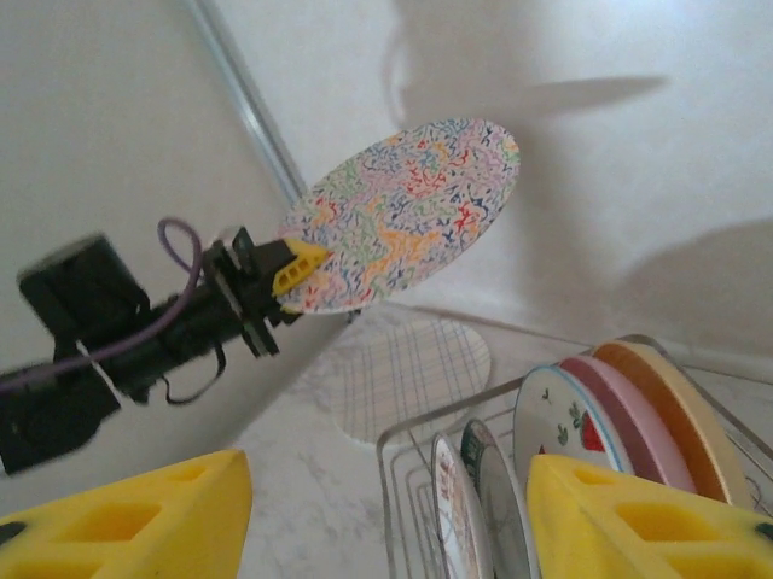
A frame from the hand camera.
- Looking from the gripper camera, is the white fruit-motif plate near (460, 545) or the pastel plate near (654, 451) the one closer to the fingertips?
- the pastel plate
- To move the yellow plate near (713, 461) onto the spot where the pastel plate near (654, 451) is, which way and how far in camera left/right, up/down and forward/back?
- left: 3.1 cm; up: 0.3 cm; forward: 1.0 cm
